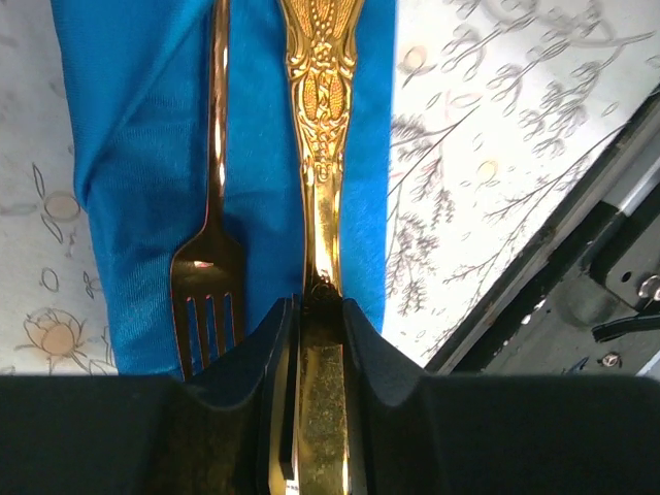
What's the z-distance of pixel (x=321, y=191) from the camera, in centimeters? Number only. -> 12.7
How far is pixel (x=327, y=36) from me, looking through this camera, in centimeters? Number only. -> 11.8
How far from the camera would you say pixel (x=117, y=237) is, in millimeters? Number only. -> 129
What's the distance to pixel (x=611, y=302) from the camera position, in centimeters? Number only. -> 23.7
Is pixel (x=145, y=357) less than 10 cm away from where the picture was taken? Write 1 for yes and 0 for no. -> 0
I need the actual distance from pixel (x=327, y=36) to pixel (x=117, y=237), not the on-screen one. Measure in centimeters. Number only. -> 8.2
